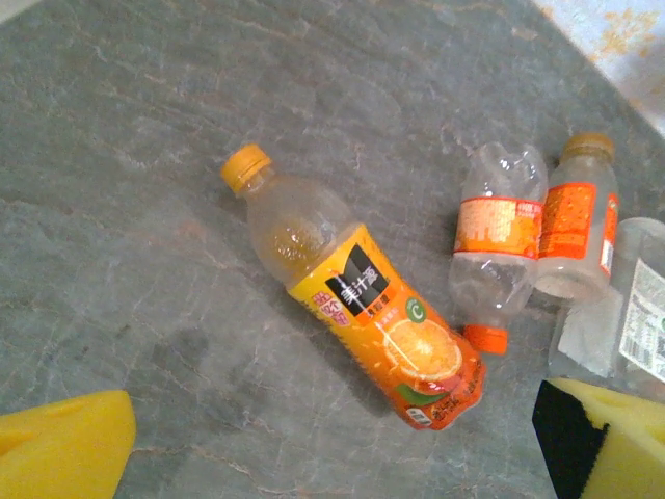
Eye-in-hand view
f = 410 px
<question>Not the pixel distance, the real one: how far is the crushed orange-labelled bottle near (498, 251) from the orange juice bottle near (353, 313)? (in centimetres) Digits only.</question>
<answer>12</answer>
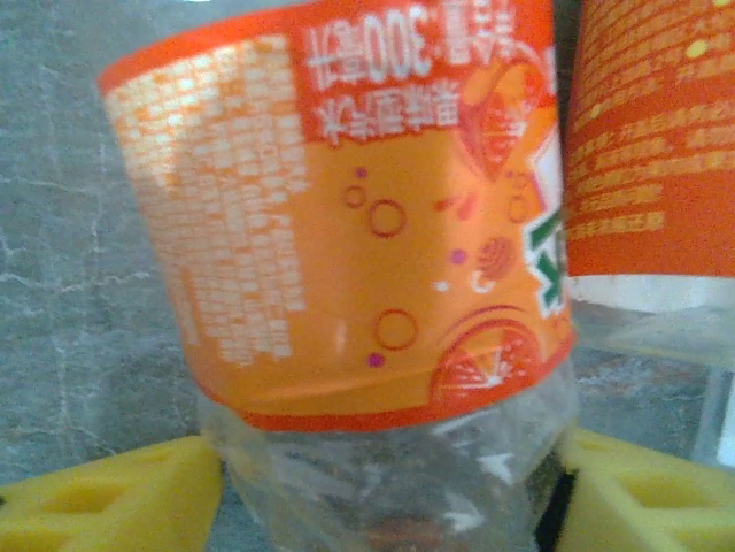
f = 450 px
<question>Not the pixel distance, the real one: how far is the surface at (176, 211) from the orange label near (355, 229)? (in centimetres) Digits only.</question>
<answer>2</answer>
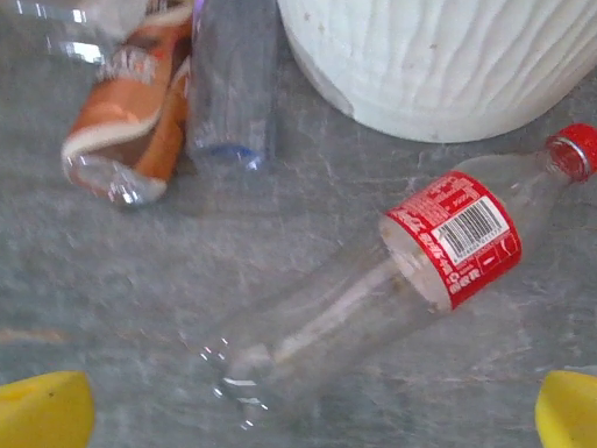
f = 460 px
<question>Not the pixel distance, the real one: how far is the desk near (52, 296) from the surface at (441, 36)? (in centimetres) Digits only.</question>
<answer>27</answer>
